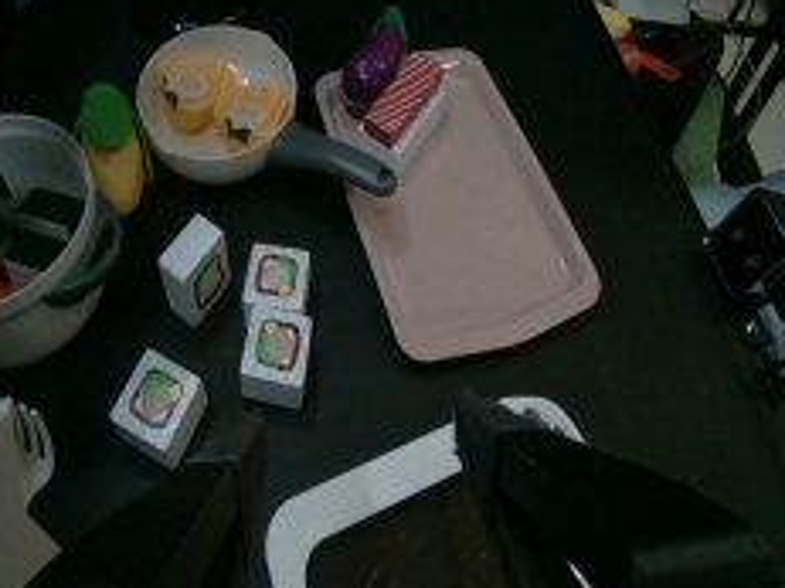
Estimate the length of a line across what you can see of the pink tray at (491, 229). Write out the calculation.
Physical span ≈ 16.1 cm
Opposite edges: (357, 231), (540, 167)
Apparent span = sqrt((540 - 357)^2 + (231 - 167)^2) = 194 px
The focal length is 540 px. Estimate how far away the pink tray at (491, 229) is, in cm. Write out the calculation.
Depth = focal length * physical span / apparent span = 540 * 16.1 / 194 = 44.8 cm
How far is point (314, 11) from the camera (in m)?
0.52
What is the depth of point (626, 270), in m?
0.42
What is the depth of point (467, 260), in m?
0.41
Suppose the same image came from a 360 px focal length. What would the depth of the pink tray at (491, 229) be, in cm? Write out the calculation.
Depth = focal length * physical span / apparent span = 360 * 16.1 / 194 = 29.9 cm
